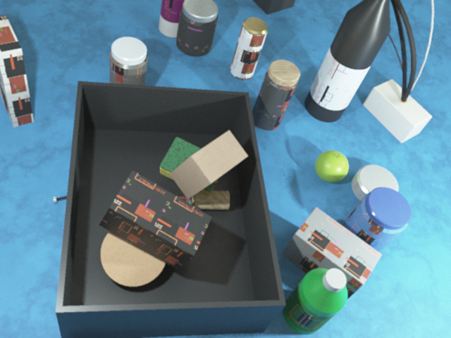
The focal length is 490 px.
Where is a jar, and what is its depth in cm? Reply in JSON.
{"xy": [128, 61], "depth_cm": 86.5}
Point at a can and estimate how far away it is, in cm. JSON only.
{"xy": [372, 180], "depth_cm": 95.0}
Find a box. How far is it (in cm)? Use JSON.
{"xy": [331, 250], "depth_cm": 78.9}
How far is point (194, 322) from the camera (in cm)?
69.3
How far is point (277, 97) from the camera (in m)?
0.93
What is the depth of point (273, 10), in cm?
124.9
